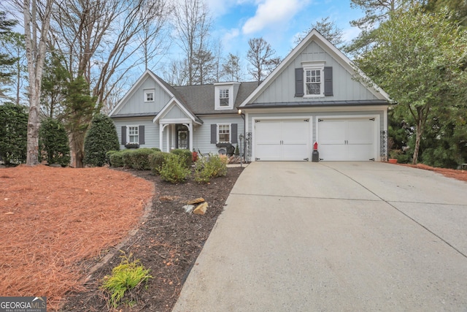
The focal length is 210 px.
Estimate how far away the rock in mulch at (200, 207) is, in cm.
338.7
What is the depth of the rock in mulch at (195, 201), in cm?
370.5
